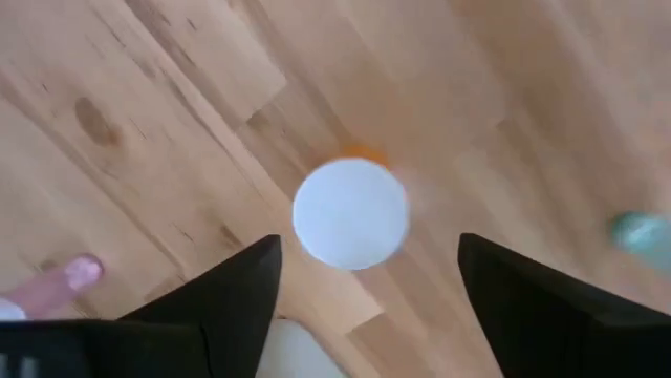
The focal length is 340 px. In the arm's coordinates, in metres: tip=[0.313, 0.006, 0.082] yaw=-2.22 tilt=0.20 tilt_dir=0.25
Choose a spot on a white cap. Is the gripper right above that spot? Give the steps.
White cap: pixel (350, 201)
Where the gripper would land: (377, 230)
Offset right in the image ≈ -0.011 m
Offset up in the image ≈ 0.011 m
Image right, in the arm's axes = (cos(yaw), sin(yaw)) = (cos(-2.22), sin(-2.22)) = (-0.605, -0.797)
Image up, in the arm's axes = (-sin(yaw), cos(yaw)) = (0.797, -0.605)
Move = offset right · image right + offset up · image up = -0.011 · (-0.605, -0.797) + 0.011 · (0.797, -0.605) = (0.015, 0.002) m
Target = tip + move = (0.313, 0.006) + (0.015, 0.002) = (0.328, 0.008) m
Length of the move = √(0.015² + 0.002²) = 0.015 m
Lined up (within 0.02 m)? 0.015 < 0.02, so yes
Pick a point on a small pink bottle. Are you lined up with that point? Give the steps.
Small pink bottle: pixel (55, 288)
Where the gripper would land: (377, 230)
Offset right in the image ≈ -0.195 m
Offset up in the image ≈ -0.062 m
Image right, in the arm's axes = (cos(yaw), sin(yaw)) = (cos(-2.22), sin(-2.22)) = (-0.605, -0.797)
Image up, in the arm's axes = (-sin(yaw), cos(yaw)) = (0.797, -0.605)
Move = offset right · image right + offset up · image up = -0.195 · (-0.605, -0.797) + (-0.062) · (0.797, -0.605) = (0.069, 0.193) m
Target = tip + move = (0.313, 0.006) + (0.069, 0.193) = (0.382, 0.199) m
Length of the move = √(0.069² + 0.193²) = 0.205 m
Lined up (within 0.02 m)? 0.205 ≥ 0.02, so no
